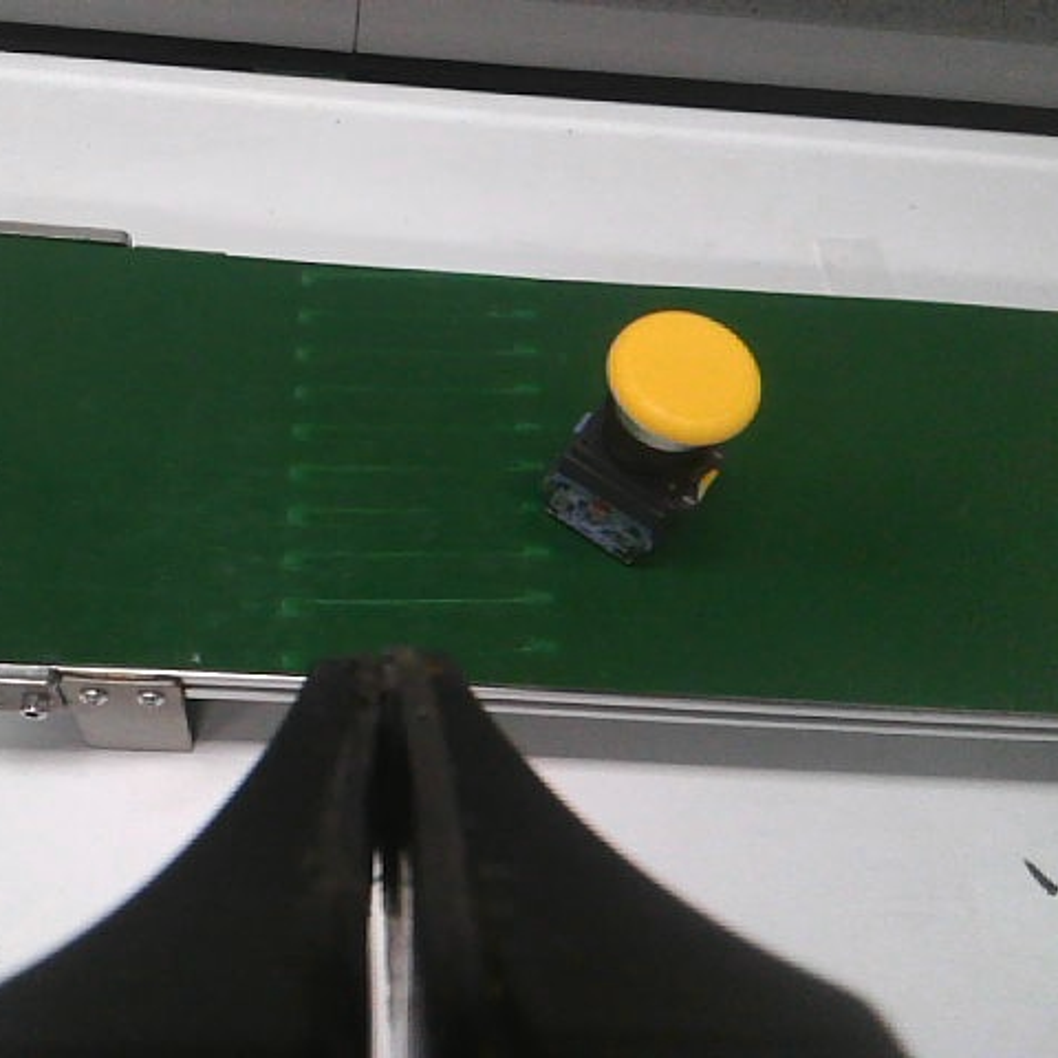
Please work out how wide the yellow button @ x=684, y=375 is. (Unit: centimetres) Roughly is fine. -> 4 cm
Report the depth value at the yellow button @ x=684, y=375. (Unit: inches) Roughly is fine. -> 11 in
